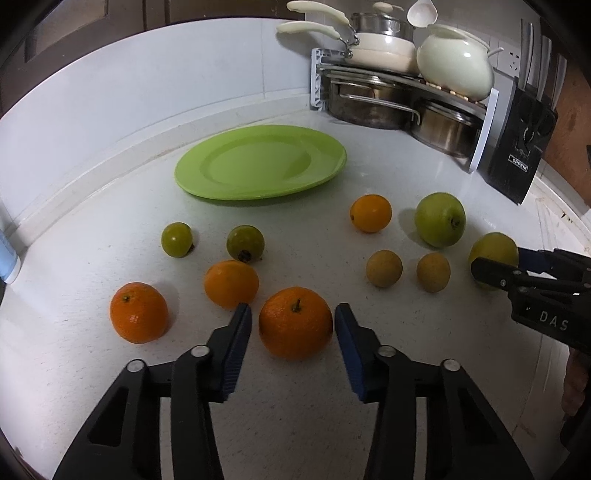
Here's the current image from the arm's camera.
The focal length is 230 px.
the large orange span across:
3.9 centimetres.
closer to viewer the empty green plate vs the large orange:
The large orange.
